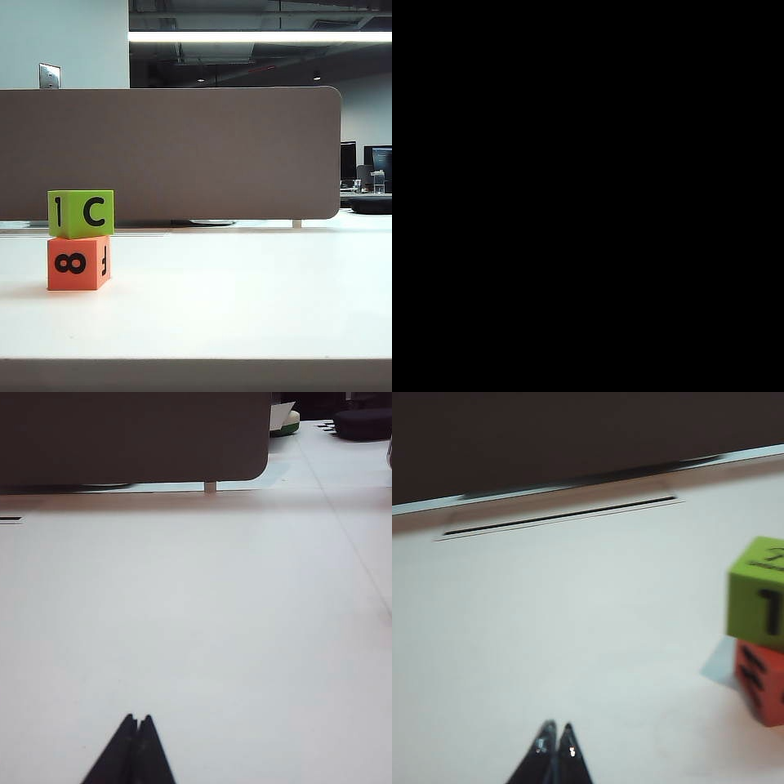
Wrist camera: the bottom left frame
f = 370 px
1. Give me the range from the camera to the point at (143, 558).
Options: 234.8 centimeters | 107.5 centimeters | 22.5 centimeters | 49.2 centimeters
49.2 centimeters
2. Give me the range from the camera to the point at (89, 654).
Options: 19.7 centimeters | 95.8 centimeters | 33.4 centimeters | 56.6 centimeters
33.4 centimeters
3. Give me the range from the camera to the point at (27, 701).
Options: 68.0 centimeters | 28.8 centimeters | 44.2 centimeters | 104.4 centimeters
28.8 centimeters
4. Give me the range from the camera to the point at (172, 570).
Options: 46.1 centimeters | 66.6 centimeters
46.1 centimeters
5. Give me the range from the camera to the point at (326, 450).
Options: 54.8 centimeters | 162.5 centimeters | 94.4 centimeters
94.4 centimeters
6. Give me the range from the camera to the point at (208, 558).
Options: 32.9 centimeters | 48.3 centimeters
48.3 centimeters
